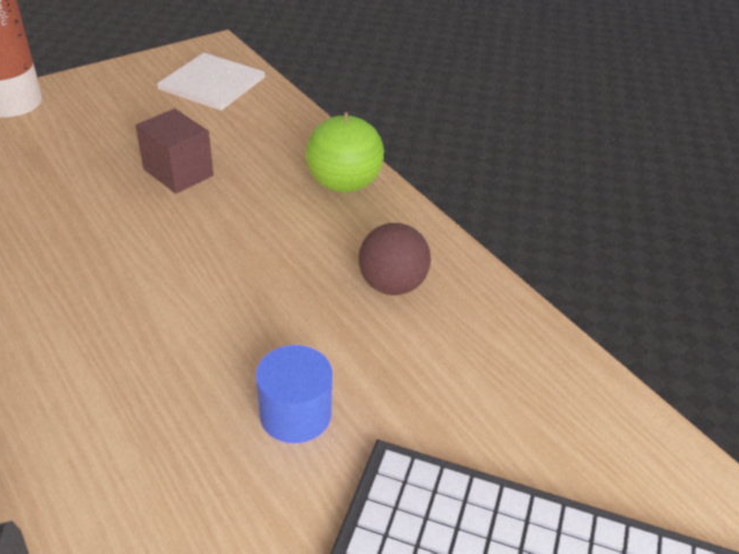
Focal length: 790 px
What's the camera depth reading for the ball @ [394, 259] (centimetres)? ~58.9 centimetres
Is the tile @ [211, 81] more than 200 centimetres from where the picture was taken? No
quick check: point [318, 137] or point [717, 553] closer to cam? Point [717, 553]
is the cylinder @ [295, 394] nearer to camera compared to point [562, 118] Yes
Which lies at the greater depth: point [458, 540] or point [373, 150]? Point [373, 150]
